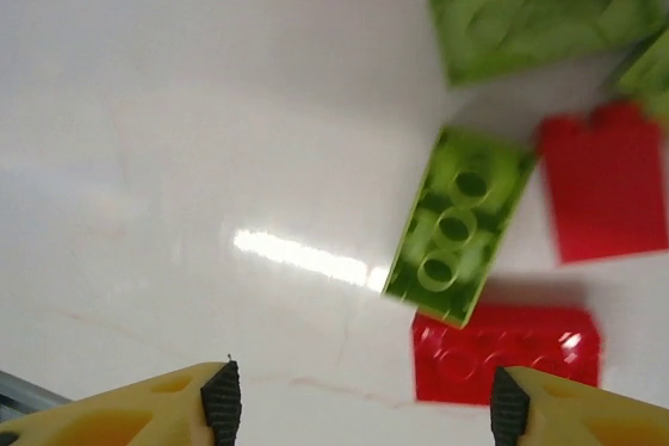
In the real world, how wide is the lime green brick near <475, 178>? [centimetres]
3.0 centimetres

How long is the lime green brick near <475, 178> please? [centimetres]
6.3 centimetres

